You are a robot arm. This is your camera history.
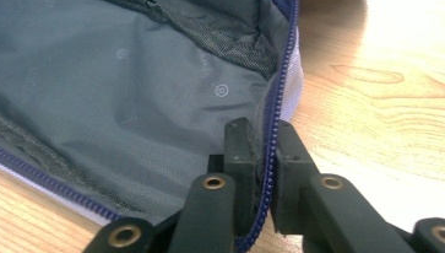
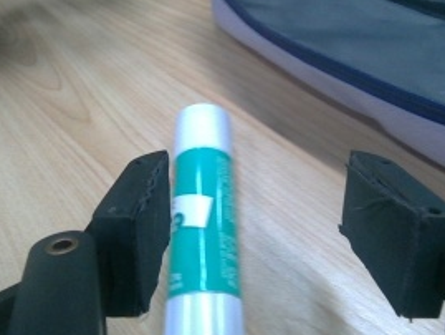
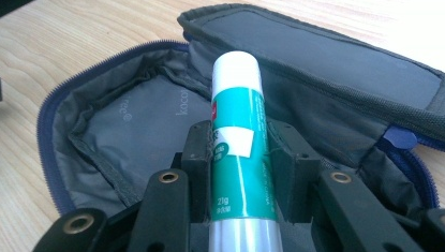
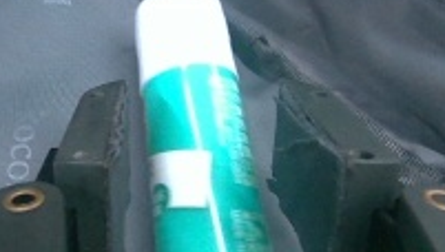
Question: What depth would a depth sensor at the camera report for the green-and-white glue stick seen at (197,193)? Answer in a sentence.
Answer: The distance from the camera to the green-and-white glue stick seen at (197,193) is 8.4 cm.

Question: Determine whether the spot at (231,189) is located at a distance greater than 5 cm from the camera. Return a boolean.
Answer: true

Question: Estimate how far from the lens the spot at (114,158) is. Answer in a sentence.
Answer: The camera sees the spot at (114,158) at a depth of 7.3 cm.

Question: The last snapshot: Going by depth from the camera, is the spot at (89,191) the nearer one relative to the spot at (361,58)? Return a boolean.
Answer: true

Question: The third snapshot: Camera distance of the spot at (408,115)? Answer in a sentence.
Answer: The spot at (408,115) lies at roughly 11.1 cm from the camera.

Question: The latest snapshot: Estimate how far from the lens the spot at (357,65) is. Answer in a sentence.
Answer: Seen from the camera, the spot at (357,65) lies at a depth of 13.8 cm.

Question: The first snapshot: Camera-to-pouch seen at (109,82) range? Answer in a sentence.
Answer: The camera is separated from the pouch seen at (109,82) by 12.2 cm.

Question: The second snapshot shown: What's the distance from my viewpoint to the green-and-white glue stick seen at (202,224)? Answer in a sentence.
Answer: Seen from the camera, the green-and-white glue stick seen at (202,224) lies at a depth of 12.3 cm.

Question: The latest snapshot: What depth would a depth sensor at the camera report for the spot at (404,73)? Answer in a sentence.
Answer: The spot at (404,73) lies at roughly 13.2 cm from the camera.

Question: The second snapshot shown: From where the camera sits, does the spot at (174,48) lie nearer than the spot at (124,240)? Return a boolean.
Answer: false

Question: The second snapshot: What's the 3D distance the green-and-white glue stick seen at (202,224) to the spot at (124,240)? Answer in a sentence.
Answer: From the green-and-white glue stick seen at (202,224) to the spot at (124,240) it is 5.5 cm.

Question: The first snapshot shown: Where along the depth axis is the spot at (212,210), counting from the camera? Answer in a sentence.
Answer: Seen from the camera, the spot at (212,210) lies at a depth of 5.9 cm.

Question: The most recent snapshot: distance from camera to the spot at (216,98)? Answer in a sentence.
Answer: The spot at (216,98) lies at roughly 9.4 cm from the camera.

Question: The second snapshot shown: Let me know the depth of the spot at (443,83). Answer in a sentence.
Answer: The depth of the spot at (443,83) is 16.9 cm.

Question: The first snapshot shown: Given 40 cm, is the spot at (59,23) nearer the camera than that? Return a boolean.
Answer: true

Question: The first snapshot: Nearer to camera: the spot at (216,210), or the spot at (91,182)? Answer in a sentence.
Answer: Between the spot at (91,182) and the spot at (216,210), the nearer to the camera turns out to be the spot at (216,210).

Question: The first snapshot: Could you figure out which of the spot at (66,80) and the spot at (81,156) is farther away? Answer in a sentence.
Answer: Of the spot at (66,80) and the spot at (81,156), the more remote from the camera is the spot at (66,80).

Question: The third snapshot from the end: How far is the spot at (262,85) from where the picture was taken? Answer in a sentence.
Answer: The spot at (262,85) is at a depth of 19.7 cm.

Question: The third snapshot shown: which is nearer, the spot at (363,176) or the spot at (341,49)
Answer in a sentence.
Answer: Of the spot at (363,176) and the spot at (341,49), the lower depth value goes to the spot at (363,176).

